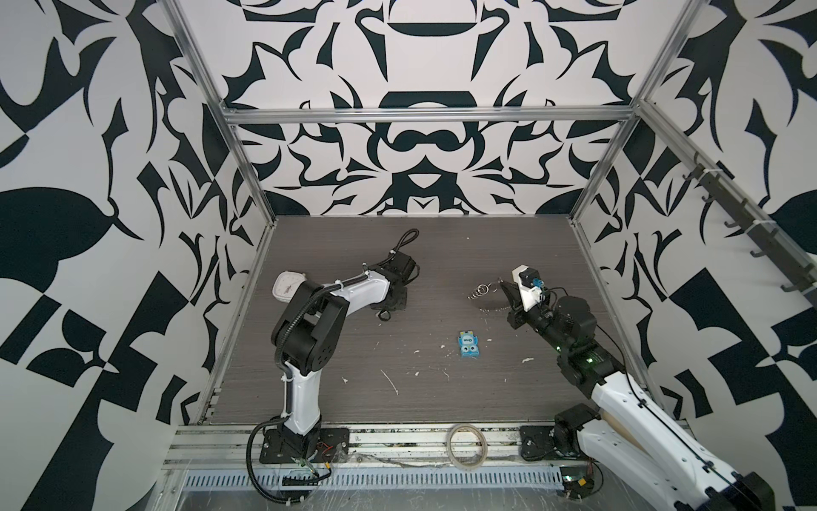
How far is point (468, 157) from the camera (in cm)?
108.4
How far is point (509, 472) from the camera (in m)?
0.72
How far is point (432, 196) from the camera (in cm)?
119.9
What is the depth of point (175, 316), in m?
0.78
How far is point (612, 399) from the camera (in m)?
0.53
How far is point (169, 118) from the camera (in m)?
0.75
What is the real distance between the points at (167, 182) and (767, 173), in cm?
124.8
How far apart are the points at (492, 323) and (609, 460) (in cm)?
41.9
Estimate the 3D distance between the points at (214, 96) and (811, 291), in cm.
133.3
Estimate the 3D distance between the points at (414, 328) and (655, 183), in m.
0.78
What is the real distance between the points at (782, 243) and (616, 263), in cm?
47.8
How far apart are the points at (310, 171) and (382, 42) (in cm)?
48.0
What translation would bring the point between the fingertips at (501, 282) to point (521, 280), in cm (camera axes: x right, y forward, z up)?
0.8, -11.6, 1.7
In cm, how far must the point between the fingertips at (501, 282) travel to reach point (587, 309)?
22.1
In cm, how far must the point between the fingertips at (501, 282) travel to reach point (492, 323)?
22.5
